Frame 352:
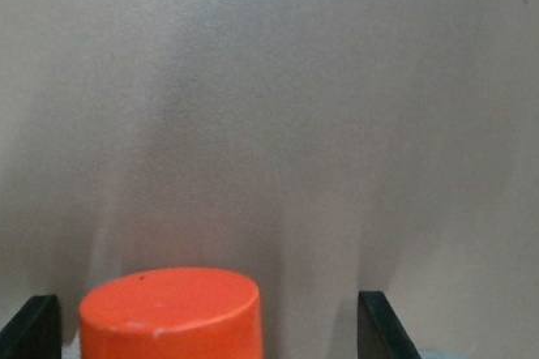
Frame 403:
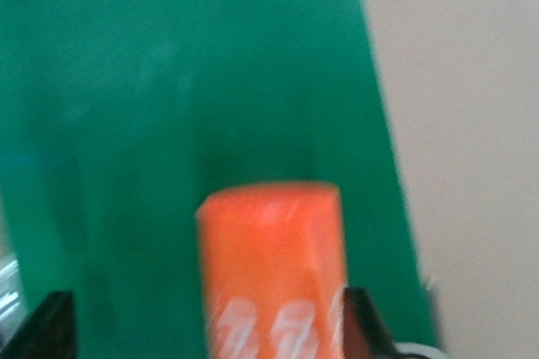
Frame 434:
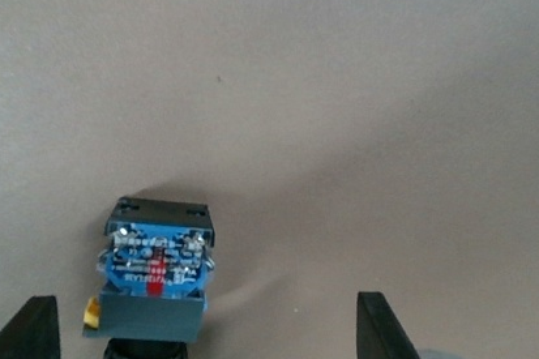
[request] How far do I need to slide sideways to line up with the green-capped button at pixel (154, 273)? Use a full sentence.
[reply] To line the gripper up with the green-capped button at pixel (154, 273), it needs to move 18 millimetres left.
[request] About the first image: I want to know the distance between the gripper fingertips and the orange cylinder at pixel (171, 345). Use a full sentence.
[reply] The orange cylinder at pixel (171, 345) sits 51 millimetres from the gripper's fingertips.
